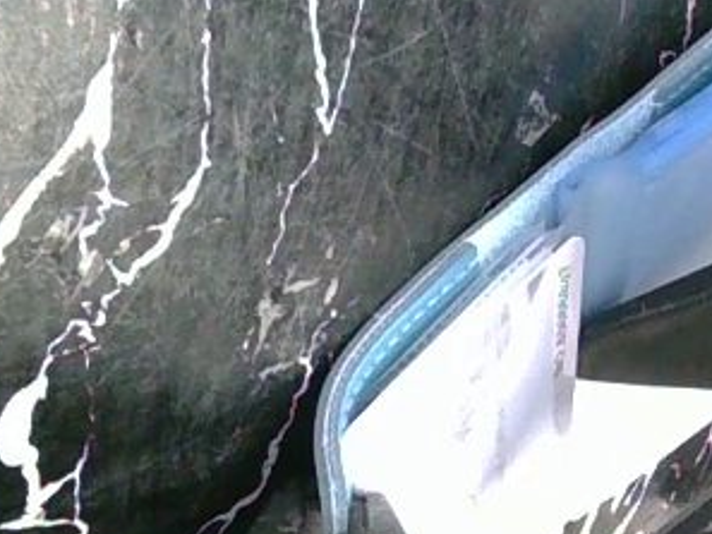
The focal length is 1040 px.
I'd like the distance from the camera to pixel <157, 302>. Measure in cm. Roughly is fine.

roughly 11 centimetres

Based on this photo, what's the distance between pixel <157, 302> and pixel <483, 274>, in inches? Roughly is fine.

roughly 2 inches

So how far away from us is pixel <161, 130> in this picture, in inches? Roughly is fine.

roughly 4 inches

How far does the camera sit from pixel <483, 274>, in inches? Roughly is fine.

roughly 6 inches

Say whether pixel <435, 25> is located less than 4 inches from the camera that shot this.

no

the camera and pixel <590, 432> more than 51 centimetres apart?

no

